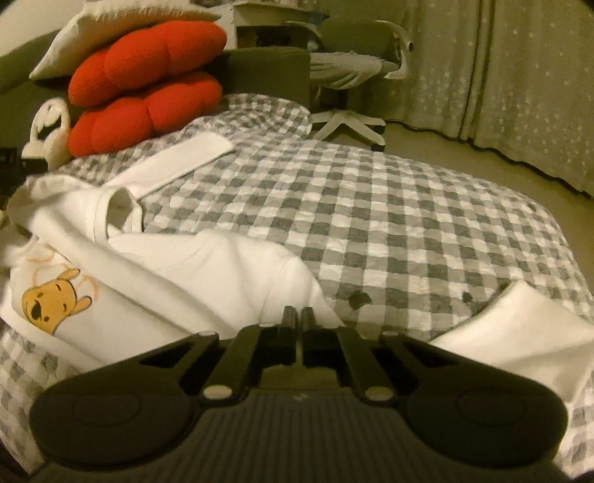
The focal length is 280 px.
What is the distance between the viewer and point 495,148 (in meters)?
1.297

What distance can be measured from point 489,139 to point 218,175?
1.680 m

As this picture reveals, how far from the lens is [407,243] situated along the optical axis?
0.710 feet

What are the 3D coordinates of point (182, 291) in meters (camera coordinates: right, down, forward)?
(-0.070, 0.026, 0.156)

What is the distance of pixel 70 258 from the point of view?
149 millimetres

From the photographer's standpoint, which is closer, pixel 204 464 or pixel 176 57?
pixel 204 464

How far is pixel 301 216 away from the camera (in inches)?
9.57

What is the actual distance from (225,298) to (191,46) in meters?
0.479

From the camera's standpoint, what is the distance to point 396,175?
11.64 inches

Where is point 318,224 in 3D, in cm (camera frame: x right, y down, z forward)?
(1.8, -1.9, 23.5)

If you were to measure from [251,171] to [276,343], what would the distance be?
0.246 m

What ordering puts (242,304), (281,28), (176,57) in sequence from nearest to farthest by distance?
(242,304) → (176,57) → (281,28)

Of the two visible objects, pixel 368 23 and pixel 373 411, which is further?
pixel 368 23

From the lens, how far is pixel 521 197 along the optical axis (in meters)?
0.276

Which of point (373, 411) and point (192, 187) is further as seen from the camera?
point (192, 187)

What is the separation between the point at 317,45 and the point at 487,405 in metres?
1.679

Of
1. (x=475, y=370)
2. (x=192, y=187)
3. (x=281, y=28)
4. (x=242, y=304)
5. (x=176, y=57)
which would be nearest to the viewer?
(x=475, y=370)

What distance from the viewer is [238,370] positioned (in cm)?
6.5

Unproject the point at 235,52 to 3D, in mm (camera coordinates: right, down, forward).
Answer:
(-142, -443, 503)

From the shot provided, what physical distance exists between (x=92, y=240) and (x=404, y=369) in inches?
8.59

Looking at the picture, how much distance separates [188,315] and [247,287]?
0.127 feet

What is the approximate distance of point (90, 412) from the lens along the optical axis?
1.53 inches

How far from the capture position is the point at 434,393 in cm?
5.2
